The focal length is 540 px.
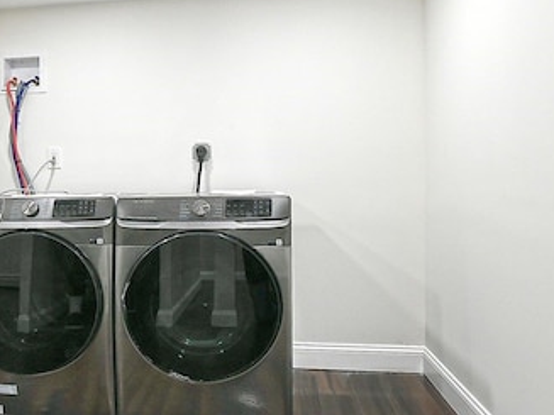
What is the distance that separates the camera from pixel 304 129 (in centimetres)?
292

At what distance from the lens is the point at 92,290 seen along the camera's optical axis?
2117mm

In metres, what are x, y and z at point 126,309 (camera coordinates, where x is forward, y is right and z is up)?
(2.11, -0.60, -0.40)

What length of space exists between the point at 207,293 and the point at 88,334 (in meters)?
0.51

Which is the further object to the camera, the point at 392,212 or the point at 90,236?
the point at 392,212

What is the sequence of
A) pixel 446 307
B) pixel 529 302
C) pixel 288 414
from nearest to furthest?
pixel 529 302, pixel 288 414, pixel 446 307

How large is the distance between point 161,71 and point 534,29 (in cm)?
181

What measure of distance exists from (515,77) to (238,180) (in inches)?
56.7

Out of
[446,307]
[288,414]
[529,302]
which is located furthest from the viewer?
[446,307]

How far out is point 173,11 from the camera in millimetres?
2878

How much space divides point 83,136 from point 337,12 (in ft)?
4.98

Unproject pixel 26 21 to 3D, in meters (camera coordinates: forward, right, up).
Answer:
(2.87, -1.43, 1.07)

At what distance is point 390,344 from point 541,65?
1.71 metres

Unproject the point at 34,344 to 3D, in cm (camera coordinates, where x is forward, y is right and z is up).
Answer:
(212, -99, -57)

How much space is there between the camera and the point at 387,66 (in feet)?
9.54

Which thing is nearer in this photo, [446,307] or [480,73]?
[480,73]

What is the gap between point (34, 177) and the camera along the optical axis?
2.91m

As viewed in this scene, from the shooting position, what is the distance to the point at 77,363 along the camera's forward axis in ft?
6.94

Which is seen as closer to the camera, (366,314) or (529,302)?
(529,302)

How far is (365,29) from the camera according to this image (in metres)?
2.89

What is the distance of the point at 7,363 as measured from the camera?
6.90ft

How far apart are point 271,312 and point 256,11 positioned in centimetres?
163

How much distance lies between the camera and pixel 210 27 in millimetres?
2884
